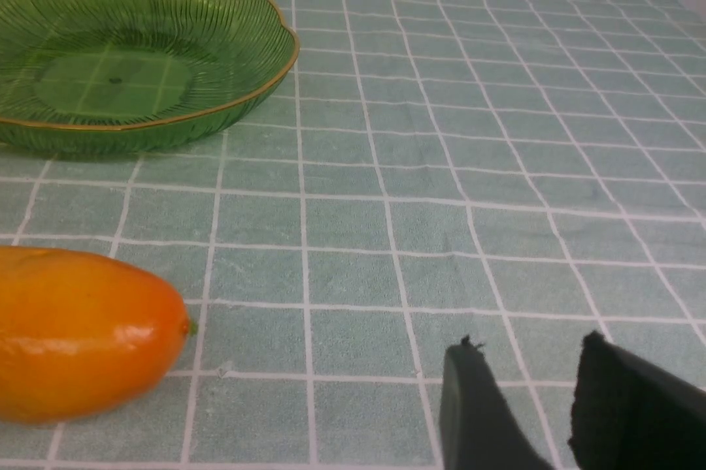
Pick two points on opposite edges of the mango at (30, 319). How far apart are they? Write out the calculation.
Real span ~ 6.4 cm
Edge pixels: (25, 422), (35, 248)
Apparent span = sqrt((35 - 25)**2 + (422 - 248)**2) = 174 px
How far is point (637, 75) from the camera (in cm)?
49.0
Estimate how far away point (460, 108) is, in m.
0.426
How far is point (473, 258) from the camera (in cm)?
31.0
